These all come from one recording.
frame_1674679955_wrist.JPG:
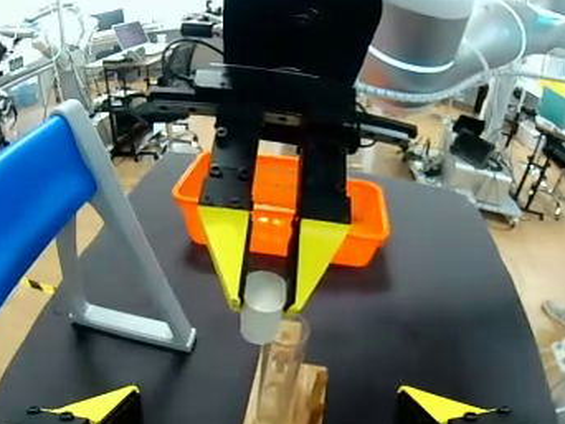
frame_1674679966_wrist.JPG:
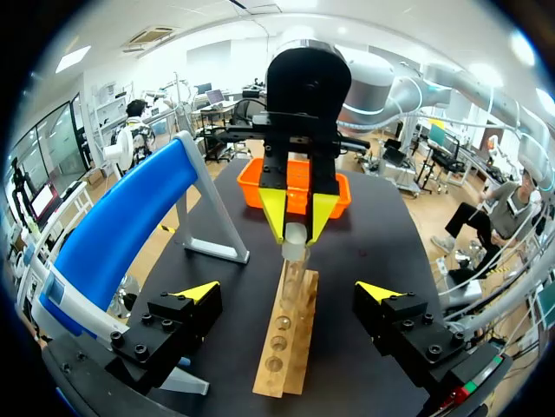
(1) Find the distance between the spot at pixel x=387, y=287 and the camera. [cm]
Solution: approximately 34.1 cm
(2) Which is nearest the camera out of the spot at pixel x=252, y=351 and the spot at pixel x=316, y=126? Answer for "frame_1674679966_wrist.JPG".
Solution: the spot at pixel x=316, y=126
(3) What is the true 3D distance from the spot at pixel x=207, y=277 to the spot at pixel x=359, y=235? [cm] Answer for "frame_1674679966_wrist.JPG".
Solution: approximately 37.9 cm
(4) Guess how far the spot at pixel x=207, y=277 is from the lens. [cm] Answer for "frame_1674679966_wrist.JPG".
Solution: approximately 34.8 cm
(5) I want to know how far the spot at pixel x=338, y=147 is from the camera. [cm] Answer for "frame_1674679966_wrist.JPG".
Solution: approximately 18.1 cm
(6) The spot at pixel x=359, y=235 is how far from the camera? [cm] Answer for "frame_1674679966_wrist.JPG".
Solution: approximately 45.2 cm
